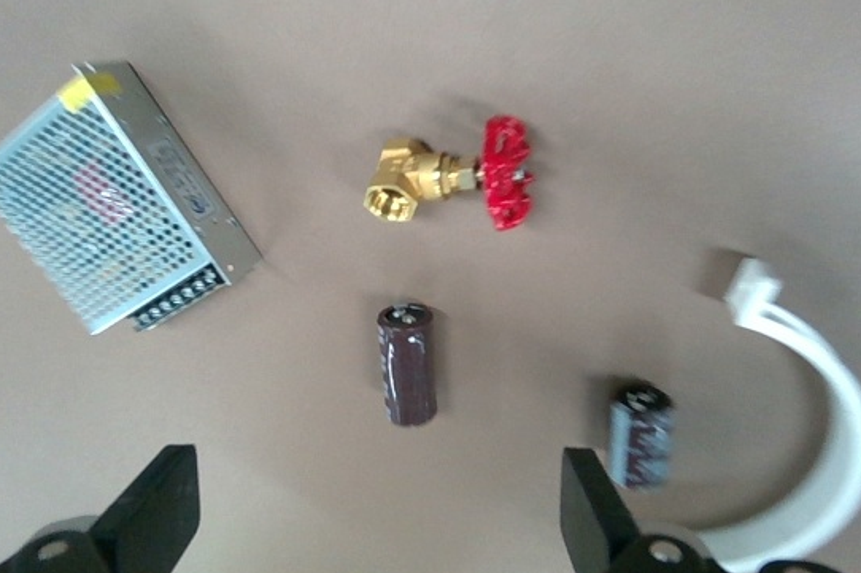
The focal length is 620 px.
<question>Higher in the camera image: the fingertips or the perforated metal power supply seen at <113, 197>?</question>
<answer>the perforated metal power supply seen at <113, 197></answer>
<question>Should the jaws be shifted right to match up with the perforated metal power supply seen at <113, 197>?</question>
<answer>nope</answer>
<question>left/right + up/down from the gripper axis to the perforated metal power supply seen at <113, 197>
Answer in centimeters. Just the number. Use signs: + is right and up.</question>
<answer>-14.8, 7.5</answer>
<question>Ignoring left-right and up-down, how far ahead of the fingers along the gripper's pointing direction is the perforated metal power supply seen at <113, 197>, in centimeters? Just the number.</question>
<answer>16.0</answer>
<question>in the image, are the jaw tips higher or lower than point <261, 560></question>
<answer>higher</answer>
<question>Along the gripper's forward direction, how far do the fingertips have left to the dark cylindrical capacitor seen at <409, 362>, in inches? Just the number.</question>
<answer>6.3</answer>
